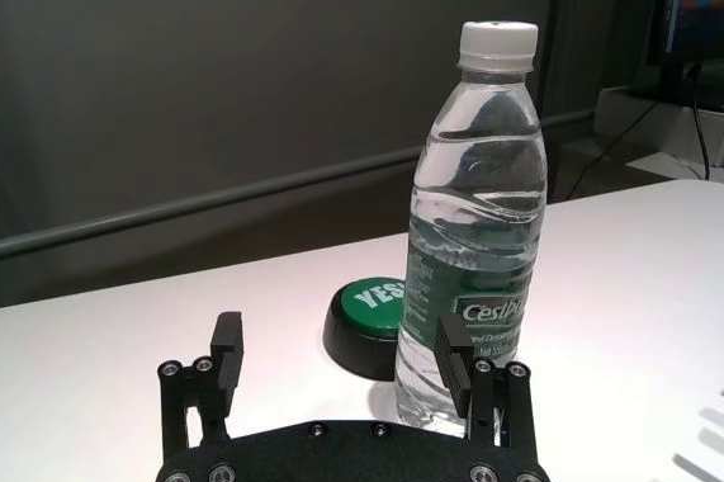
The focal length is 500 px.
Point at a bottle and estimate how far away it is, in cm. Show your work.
Pixel: (479, 176)
Opposite edges: (410, 217), (538, 235)
Apparent size = √((538 − 410)² + (235 − 217)²) = 129 px
True size ≈ 5.5 cm
Depth = focal length × true size ÷ apparent size = 500 × 5.5 ÷ 129 = 21.3 cm
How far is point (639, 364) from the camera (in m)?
0.33
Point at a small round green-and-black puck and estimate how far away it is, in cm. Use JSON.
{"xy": [364, 313], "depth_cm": 33.1}
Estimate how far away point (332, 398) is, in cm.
30.9
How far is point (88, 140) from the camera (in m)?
0.79
